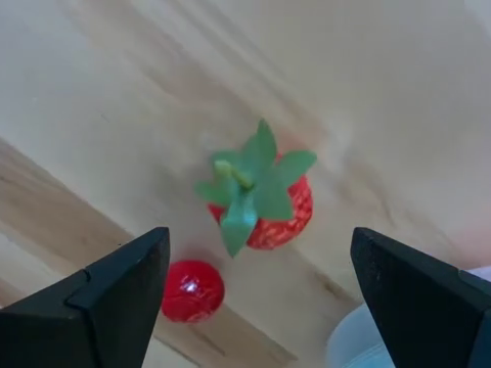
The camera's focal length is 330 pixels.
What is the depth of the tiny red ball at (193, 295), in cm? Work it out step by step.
Real size ≈ 2.4 cm
Edge pixels: (188, 322), (200, 260)
Size in pixels = sqrt((200 - 188)^2 + (322 - 260)^2) = 63 px
Distance = focal length * real size / size in pixels = 330 * 2.4 / 63 = 12.6 cm
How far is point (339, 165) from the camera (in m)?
0.115
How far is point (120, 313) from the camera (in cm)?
7.0
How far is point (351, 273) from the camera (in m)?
0.134
